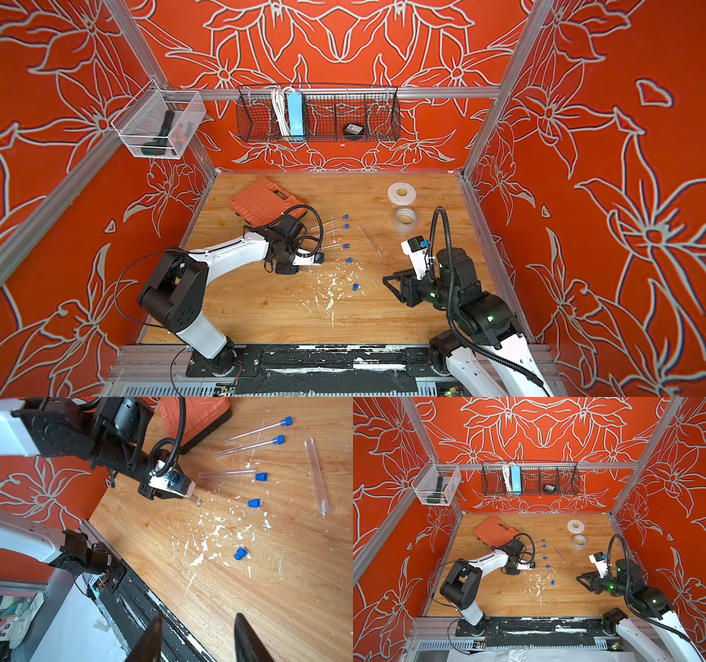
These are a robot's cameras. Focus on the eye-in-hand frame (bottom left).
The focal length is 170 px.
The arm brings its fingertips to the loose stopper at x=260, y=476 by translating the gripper 12.4 centimetres right, 1.5 centimetres up and 29.4 centimetres forward.
